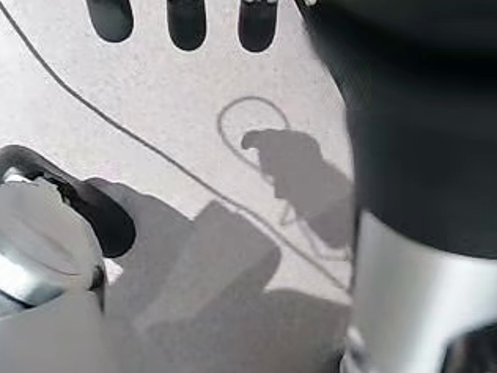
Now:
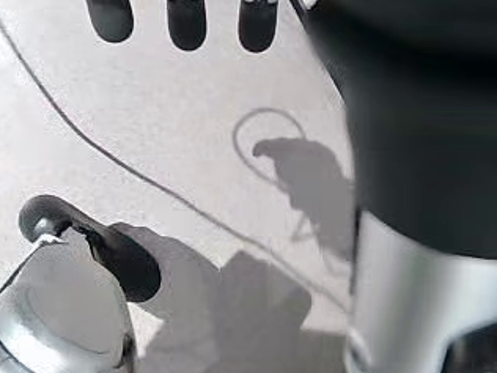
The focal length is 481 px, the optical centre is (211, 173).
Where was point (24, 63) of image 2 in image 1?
[2, 8]
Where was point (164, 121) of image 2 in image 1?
[142, 76]
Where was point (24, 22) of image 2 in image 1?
out of view
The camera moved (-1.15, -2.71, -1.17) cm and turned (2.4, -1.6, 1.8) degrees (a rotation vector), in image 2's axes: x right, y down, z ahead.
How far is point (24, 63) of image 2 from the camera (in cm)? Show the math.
Match in image 1: (2, 8)
Lens distortion: small
Corrected for the turn = (2, 8) rotated by (-2.4, 1.6, -1.8) degrees = (16, 38)
Disparity in y = 38 − 63 = -25 px
Pixels from centre = 38 − 173 = -135 px
Depth = (focal length × move down − pixels from centre × move ahead) ÷ disparity = (481 × (-2.71) − (-135) × (-1.17)) ÷ (-25) = (-1303.51 − 157.95) ÷ (-25) = -1461.46 ÷ (-25) = 58.5 cm
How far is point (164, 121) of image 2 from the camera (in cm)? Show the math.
Match in image 1: (142, 76)
Lens distortion: small
Corrected for the turn = (142, 76) rotated by (-2.4, 1.6, -1.8) degrees = (153, 99)
Disparity in y = 99 − 121 = -22 px
Pixels from centre = 99 − 173 = -74 px
Depth = (focal length × move down − pixels from centre × move ahead) ÷ disparity = (481 × (-2.71) − (-74) × (-1.17)) ÷ (-22) = (-1303.51 − 86.58) ÷ (-22) = -1390.09 ÷ (-22) = 63.2 cm
